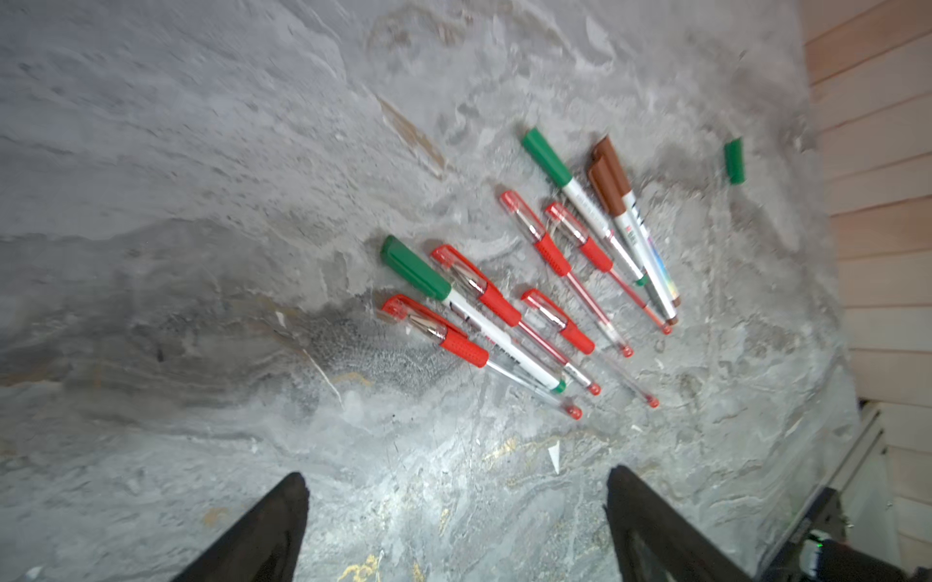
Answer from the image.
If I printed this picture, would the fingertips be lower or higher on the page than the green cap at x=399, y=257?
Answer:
Lower.
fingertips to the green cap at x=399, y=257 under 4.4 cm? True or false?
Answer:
False.
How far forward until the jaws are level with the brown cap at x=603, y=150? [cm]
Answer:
19.6 cm.
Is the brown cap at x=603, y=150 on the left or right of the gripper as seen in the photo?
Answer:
Right.
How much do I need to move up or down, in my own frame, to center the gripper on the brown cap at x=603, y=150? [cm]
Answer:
Up by 7.2 cm.
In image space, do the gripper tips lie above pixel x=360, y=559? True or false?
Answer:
True.
